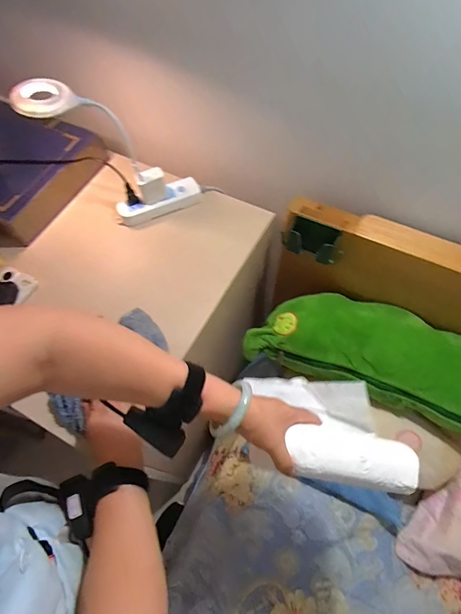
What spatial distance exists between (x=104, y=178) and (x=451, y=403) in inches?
33.21

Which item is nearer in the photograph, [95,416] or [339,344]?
[95,416]

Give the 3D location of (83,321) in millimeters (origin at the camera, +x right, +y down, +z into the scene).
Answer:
(-130, 13, 310)

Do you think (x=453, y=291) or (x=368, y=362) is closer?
(x=368, y=362)

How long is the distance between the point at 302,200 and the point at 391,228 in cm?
17.3

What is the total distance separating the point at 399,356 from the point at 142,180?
0.59 metres

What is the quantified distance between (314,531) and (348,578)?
0.349ft

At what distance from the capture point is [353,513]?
729mm

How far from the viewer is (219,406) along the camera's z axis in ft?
1.19

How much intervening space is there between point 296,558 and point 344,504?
14.8 cm

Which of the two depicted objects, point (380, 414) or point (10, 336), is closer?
point (10, 336)

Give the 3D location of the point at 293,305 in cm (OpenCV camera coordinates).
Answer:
(13.1, -0.3, 71.6)

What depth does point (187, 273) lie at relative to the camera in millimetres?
798

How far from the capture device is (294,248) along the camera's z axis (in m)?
0.70

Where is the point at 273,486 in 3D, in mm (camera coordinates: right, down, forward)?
(94, 394, 755)

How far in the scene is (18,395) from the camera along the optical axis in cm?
29.9

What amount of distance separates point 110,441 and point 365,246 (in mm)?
906

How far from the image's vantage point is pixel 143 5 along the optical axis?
53.4cm

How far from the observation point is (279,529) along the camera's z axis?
2.372 feet

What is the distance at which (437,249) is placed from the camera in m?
0.63

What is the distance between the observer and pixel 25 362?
0.29 metres

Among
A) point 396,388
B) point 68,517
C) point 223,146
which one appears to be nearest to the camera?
point 68,517

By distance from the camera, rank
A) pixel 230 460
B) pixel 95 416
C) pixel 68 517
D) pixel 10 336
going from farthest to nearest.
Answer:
pixel 230 460
pixel 95 416
pixel 68 517
pixel 10 336
